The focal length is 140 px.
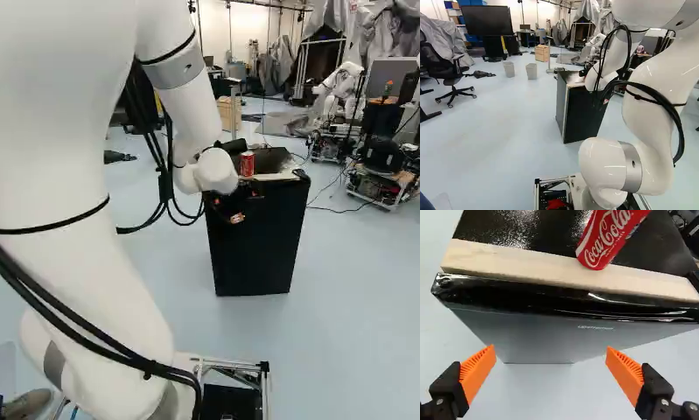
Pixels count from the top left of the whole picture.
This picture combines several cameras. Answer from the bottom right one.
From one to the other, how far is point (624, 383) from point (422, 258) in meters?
1.40

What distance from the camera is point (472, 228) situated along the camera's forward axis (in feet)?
0.71

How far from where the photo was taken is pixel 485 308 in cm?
19.4

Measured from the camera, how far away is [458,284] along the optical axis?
0.18 m

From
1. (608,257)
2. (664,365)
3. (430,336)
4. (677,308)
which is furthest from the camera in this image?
(664,365)

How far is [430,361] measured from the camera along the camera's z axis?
2.302 ft

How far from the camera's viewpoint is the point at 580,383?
0.92 metres

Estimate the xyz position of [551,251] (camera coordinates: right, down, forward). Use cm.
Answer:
(-1.4, -10.7, 23.9)

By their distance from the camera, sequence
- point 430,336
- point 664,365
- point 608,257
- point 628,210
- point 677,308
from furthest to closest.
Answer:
point 664,365
point 430,336
point 677,308
point 608,257
point 628,210

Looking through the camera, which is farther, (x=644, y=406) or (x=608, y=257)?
(x=608, y=257)

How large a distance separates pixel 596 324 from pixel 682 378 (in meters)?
1.39

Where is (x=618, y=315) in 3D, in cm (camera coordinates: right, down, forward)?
(9.8, 0.0, 23.9)

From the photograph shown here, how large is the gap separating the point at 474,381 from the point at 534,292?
0.433 feet

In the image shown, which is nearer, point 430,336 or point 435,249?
point 430,336

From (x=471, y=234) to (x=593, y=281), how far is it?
0.20 metres

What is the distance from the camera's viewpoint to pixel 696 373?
4.001 feet

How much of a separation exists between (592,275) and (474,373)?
210mm

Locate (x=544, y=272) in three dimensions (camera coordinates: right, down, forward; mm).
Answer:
(-23, -65, 217)

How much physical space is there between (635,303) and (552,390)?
0.80 metres

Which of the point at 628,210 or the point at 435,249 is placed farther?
the point at 435,249

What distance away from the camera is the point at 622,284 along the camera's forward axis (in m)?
0.24

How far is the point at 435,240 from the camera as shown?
3.382 ft

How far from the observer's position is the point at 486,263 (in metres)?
0.20
